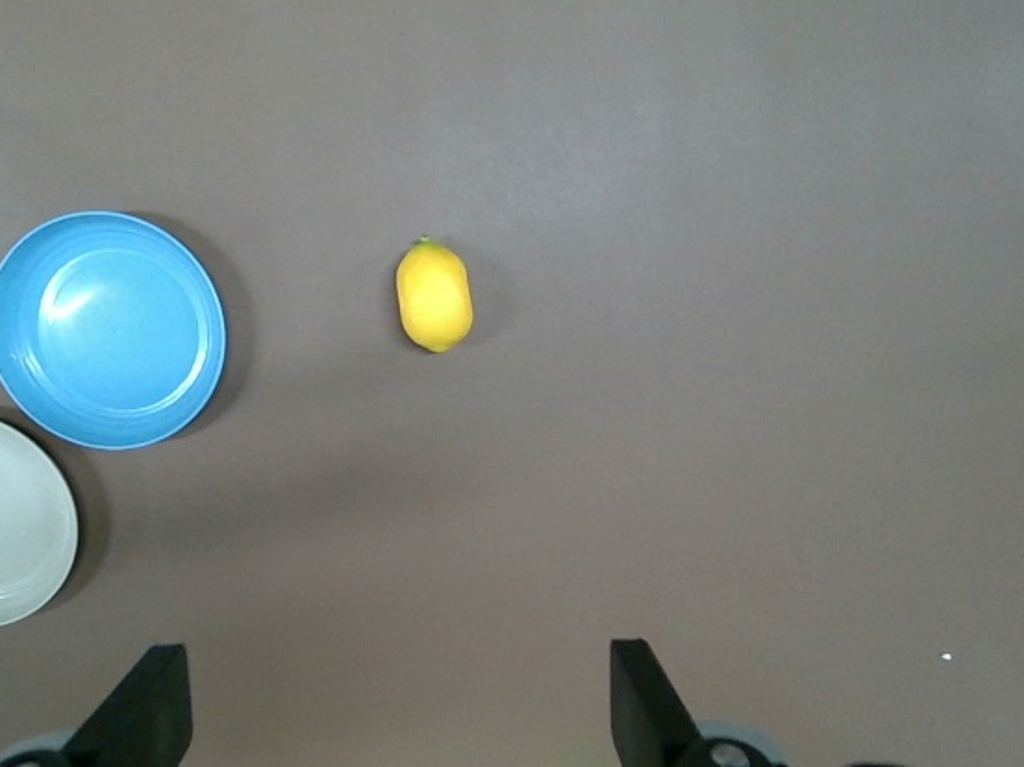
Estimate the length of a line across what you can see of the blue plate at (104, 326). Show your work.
Physical span ≈ 19.7 cm
Edge pixels: (105, 212), (105, 447)
Span in pixels = 447 − 212 = 235 px
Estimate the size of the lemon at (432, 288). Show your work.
Physical span ≈ 9.5 cm
Edge pixels: (424, 236), (442, 351)
Span in pixels = √((442 − 424)² + (351 − 236)²) = 116 px
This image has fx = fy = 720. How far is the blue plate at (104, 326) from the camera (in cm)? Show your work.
Depth = focal length × physical span ÷ span in pixels = 720 × 19.7 ÷ 235 = 60.4 cm
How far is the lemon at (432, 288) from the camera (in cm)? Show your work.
Depth = focal length × physical span ÷ span in pixels = 720 × 9.5 ÷ 116 = 59.0 cm
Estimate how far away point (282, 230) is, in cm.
60.4
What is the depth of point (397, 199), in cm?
60.1
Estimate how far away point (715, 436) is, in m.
0.640
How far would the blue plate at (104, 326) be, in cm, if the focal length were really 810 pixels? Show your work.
Depth = focal length × physical span ÷ span in pixels = 810 × 19.7 ÷ 235 = 67.9 cm
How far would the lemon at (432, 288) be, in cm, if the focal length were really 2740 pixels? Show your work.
Depth = focal length × physical span ÷ span in pixels = 2740 × 9.5 ÷ 116 = 224.4 cm
